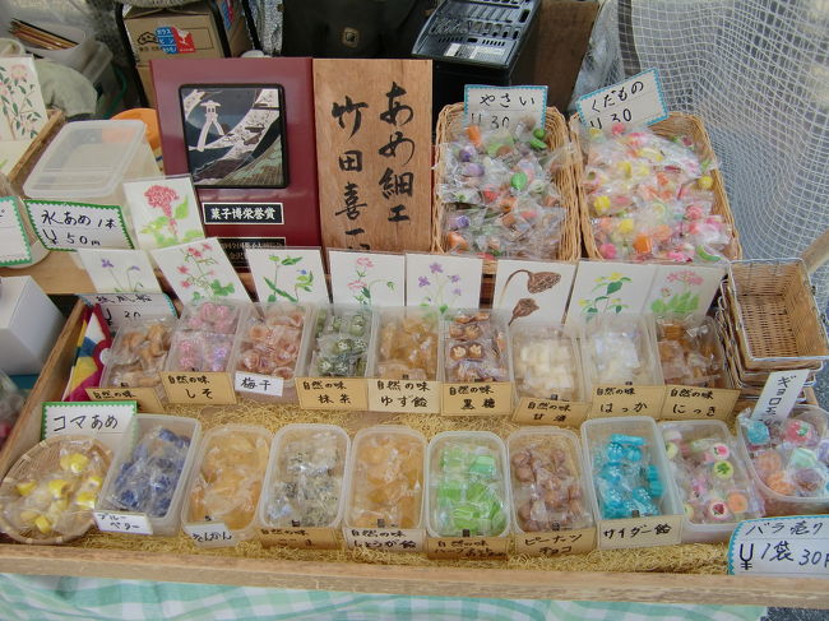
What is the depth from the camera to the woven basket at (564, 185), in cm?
101.2
